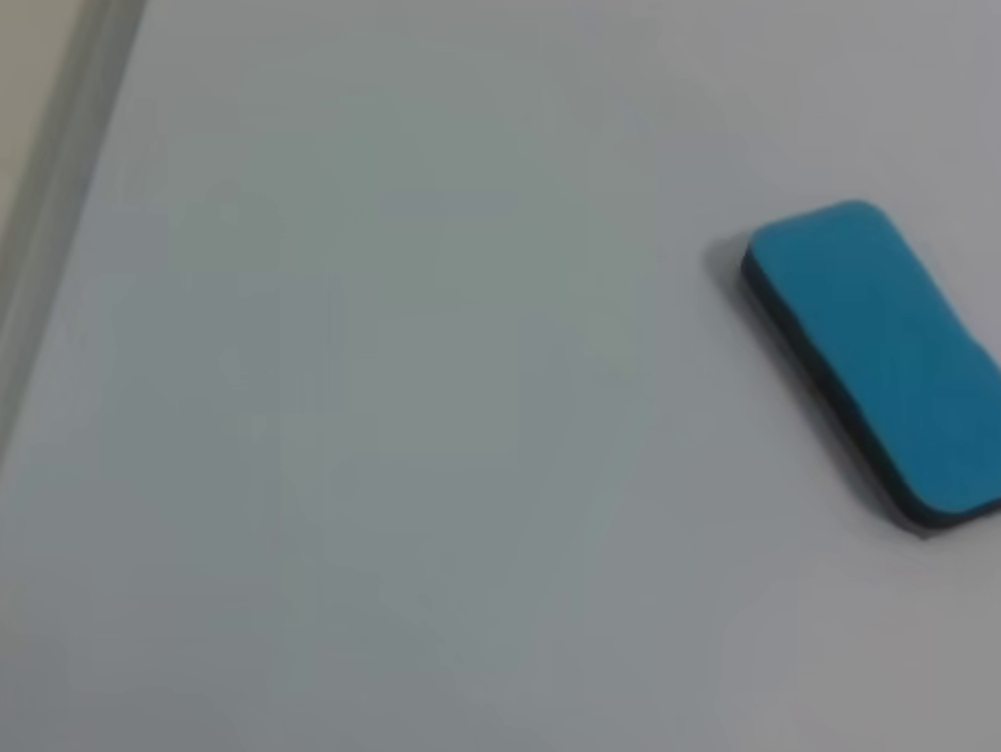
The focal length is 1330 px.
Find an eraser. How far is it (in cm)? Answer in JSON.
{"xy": [901, 363], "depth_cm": 30.8}
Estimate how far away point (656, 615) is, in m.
0.307
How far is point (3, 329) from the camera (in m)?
0.342
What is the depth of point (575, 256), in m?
0.352
